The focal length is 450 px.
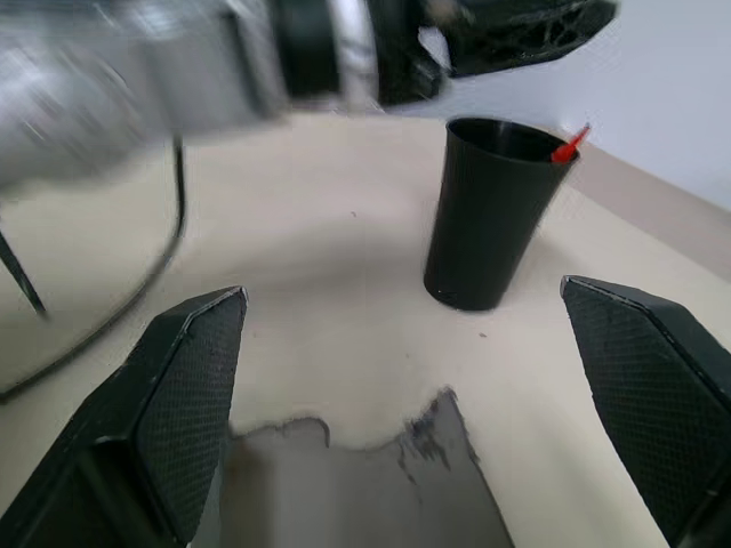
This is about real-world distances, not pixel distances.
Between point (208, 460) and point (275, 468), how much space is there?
12.5 centimetres

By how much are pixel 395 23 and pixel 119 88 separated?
95 mm

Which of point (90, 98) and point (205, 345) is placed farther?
point (90, 98)

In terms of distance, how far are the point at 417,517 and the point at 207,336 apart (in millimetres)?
145

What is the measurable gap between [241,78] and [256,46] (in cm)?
1.2

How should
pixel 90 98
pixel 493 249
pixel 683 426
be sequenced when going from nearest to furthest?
pixel 683 426 → pixel 90 98 → pixel 493 249

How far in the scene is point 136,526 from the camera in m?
0.061

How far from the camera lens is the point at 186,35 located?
0.472ft

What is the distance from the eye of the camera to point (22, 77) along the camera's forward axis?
0.136 metres

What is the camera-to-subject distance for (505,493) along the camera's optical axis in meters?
0.197

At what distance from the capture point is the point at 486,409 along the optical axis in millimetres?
236

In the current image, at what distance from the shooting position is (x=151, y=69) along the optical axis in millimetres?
146

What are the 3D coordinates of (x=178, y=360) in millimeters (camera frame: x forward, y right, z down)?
(68, -27, 13)

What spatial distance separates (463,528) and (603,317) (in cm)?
13.4

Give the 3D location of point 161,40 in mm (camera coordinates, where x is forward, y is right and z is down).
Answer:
(142, -63, -74)

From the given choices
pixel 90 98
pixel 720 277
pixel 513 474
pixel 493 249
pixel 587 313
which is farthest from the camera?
pixel 720 277

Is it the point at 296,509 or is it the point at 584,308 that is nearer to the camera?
the point at 584,308

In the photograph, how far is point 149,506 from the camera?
6.1 cm

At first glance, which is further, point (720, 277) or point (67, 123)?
point (720, 277)

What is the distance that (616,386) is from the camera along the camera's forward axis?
0.081 metres

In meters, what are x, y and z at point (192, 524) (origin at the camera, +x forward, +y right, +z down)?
(0.071, -0.026, 0.040)

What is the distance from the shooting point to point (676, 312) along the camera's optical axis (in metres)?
0.073

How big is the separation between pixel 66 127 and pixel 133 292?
0.493 feet
